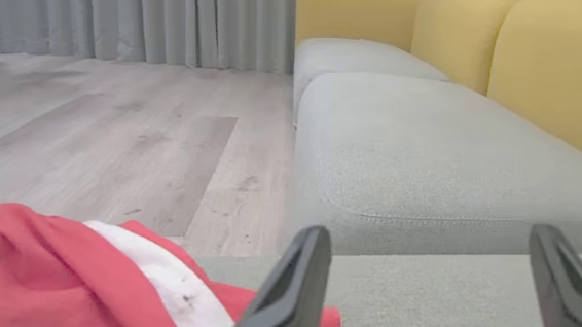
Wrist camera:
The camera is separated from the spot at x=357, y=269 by 40 centimeters.
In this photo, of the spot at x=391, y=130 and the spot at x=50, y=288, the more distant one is the spot at x=391, y=130.
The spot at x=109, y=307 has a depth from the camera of 21 centimeters.
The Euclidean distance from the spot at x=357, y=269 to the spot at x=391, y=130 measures 51 centimeters.
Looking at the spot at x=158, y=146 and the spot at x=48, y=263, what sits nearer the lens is the spot at x=48, y=263.
